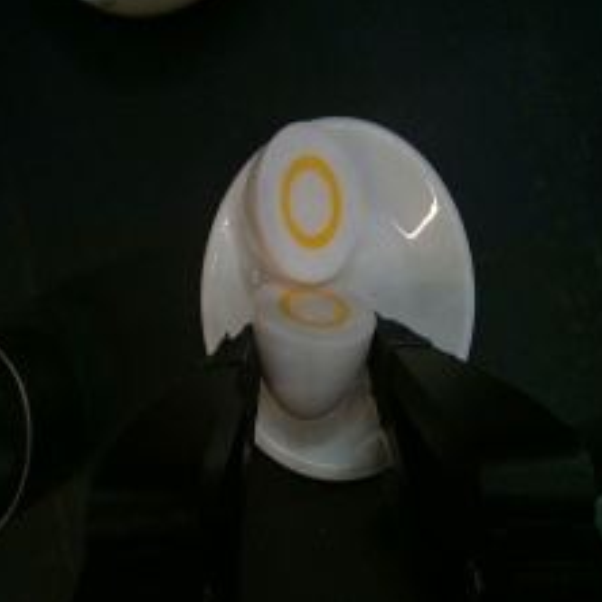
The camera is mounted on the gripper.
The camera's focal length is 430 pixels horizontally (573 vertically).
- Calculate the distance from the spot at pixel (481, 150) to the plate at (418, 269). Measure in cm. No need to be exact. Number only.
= 4
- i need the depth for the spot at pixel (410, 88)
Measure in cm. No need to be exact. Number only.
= 16
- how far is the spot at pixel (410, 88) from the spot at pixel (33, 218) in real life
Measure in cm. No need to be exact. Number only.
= 15
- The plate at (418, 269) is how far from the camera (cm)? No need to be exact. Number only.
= 15
